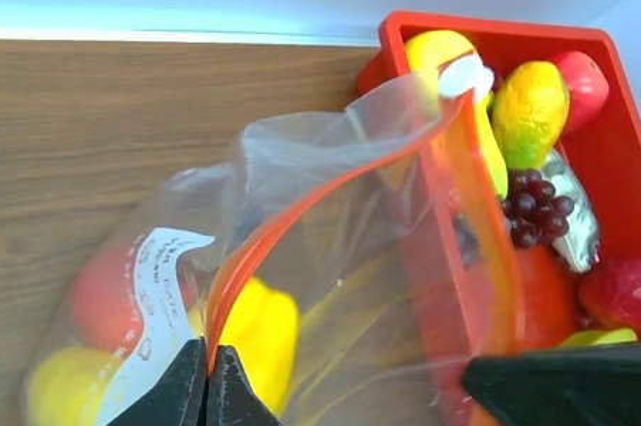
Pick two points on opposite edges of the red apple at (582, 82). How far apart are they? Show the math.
True span ≈ 6.9 cm
Opposite edges: (577, 51), (588, 121)
Apparent span = √((588 − 577)² + (121 − 51)²) = 71 px
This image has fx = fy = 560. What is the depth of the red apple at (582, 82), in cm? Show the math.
Distance = focal length × true span / apparent span = 560 × 6.9 / 71 = 54.4 cm
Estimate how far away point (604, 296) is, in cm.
51.1
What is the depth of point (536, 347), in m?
0.519
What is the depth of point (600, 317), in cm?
51.8
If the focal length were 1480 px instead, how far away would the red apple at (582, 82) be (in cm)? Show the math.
Distance = focal length × true span / apparent span = 1480 × 6.9 / 71 = 143.8 cm
